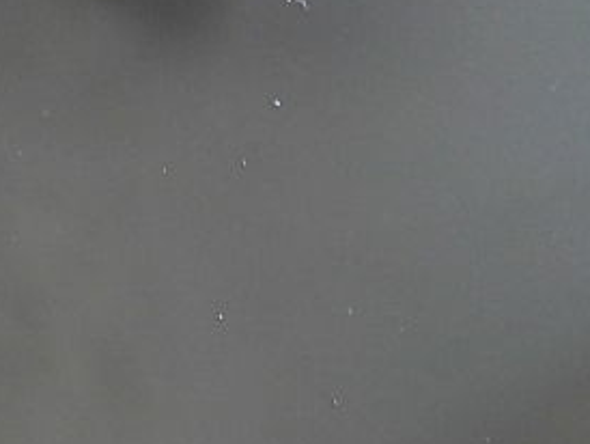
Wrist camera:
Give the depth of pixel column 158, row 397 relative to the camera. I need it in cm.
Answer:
45.5
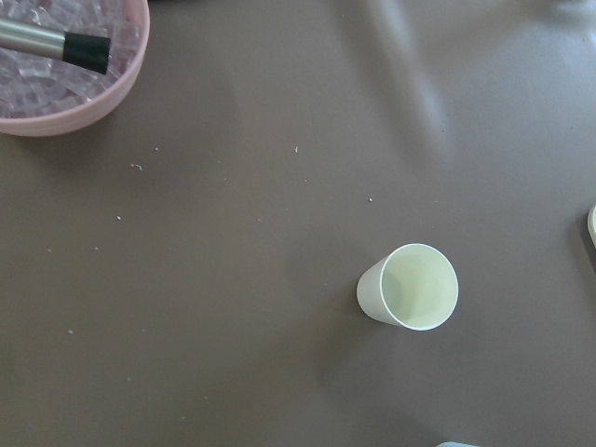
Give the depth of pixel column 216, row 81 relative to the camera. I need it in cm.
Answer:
47.4
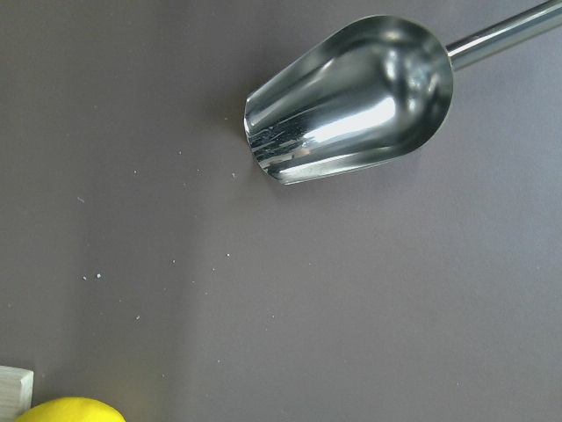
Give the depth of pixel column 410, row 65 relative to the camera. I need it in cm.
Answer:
28.6
